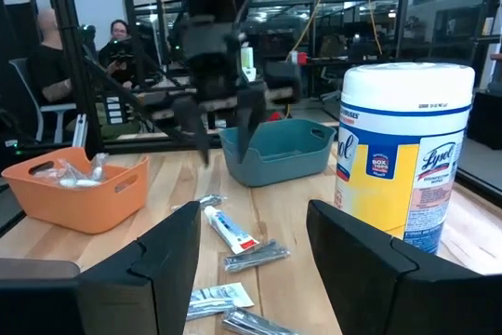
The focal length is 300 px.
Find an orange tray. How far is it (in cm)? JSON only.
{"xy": [75, 194], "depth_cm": 39.1}
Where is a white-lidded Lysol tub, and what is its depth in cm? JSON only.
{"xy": [405, 153], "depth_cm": 24.6}
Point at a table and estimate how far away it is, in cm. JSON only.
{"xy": [168, 186], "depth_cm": 56.3}
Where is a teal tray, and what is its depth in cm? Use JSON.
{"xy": [275, 148], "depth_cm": 67.6}
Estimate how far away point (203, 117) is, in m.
0.348
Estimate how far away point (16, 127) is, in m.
0.759
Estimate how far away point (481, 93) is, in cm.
296.6
